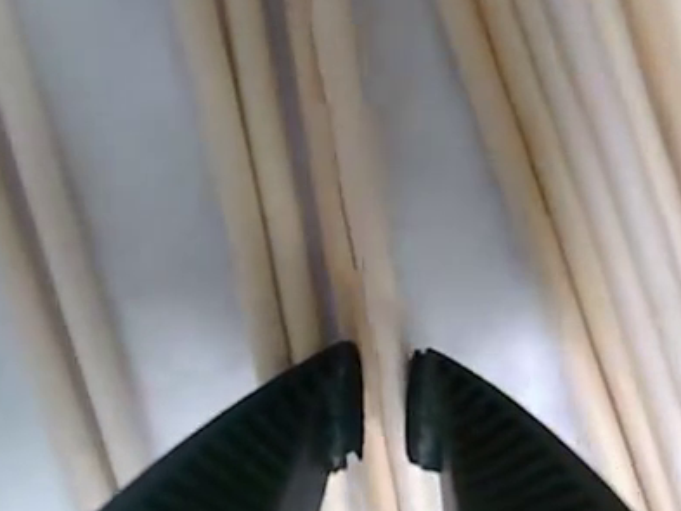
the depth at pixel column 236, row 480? About 10.1 centimeters.
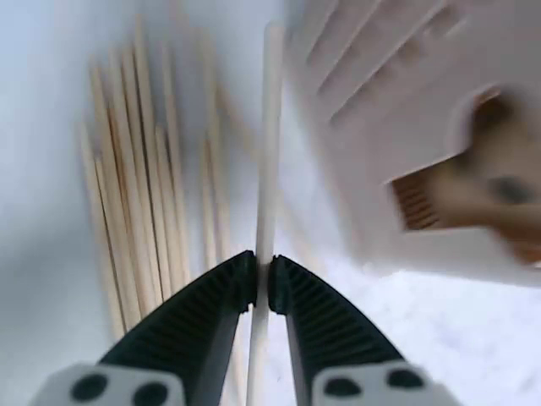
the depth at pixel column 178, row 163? About 19.6 centimeters.
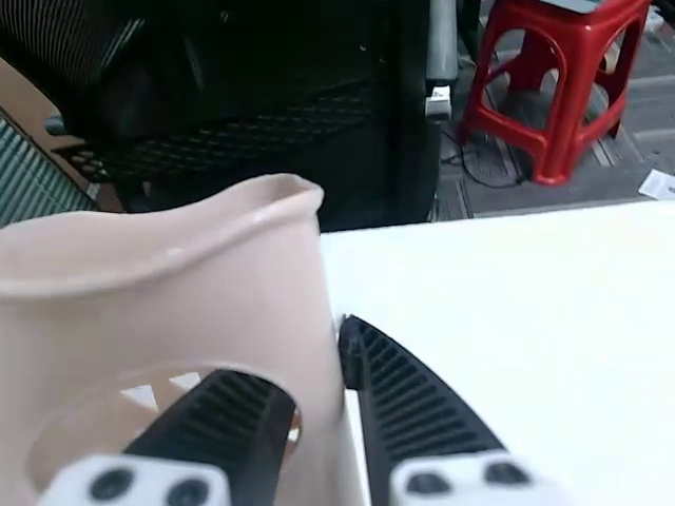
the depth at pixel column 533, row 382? About 21.6 centimeters.
